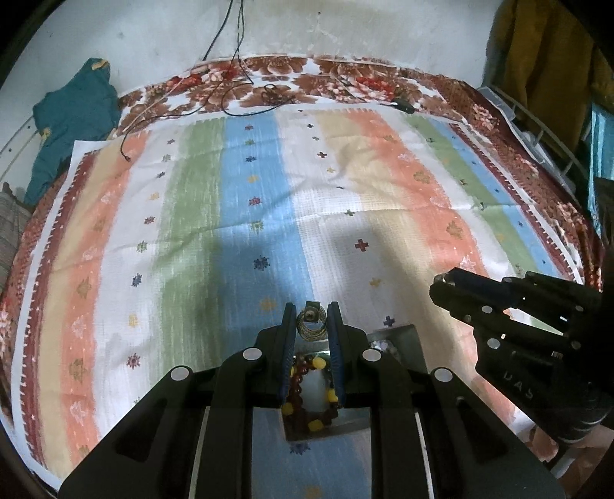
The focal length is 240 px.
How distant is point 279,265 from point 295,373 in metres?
0.14

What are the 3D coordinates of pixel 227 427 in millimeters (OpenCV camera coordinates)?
(-20, 42, 43)

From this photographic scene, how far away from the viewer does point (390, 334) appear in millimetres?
217

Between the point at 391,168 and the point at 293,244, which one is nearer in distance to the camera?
the point at 293,244

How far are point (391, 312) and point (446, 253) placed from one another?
0.483 ft

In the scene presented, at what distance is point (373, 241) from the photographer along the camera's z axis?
0.33 m

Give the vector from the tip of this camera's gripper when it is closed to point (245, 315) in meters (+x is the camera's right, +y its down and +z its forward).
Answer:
(-0.076, 0.038, 0.131)

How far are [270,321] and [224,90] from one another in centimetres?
69.9

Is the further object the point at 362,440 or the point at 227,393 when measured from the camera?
the point at 362,440

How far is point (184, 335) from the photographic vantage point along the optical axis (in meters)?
0.23

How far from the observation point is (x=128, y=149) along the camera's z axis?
0.42 meters

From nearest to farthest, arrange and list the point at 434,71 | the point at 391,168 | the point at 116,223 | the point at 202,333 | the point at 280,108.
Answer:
the point at 202,333 < the point at 116,223 < the point at 391,168 < the point at 280,108 < the point at 434,71

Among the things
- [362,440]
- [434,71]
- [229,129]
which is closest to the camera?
[362,440]

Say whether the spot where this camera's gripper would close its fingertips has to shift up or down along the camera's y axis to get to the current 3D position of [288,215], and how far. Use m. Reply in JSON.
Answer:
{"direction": "up", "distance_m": 0.090}

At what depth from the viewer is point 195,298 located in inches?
10.30

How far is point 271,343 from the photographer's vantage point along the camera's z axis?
83mm

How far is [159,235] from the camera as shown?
1.002 ft

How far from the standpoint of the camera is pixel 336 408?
197 millimetres

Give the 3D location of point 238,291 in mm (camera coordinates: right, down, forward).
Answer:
(-88, 47, 277)

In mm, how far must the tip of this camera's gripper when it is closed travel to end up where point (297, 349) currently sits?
127

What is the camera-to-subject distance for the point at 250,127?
0.47 meters

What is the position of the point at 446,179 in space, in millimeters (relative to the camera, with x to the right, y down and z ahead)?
(296, -162, 439)

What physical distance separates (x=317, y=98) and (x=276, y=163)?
34.8 centimetres

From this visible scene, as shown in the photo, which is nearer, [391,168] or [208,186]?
[208,186]

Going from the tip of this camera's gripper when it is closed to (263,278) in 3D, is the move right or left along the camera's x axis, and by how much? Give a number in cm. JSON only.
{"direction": "left", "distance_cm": 6.0}

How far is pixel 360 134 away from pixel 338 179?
19.0 cm

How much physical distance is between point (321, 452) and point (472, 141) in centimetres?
90.7
